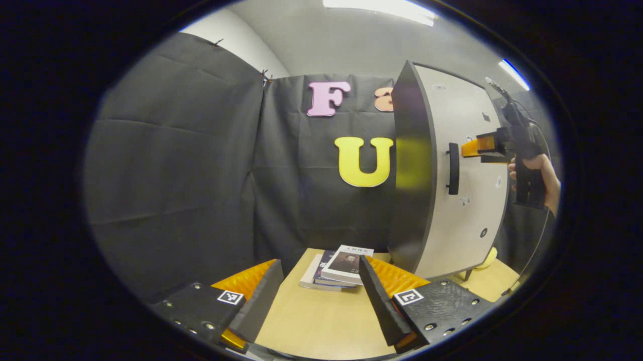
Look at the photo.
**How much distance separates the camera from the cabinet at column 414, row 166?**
approximately 49.0 cm

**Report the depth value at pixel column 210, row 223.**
approximately 65.3 cm

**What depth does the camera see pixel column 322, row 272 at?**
approximately 54.6 cm

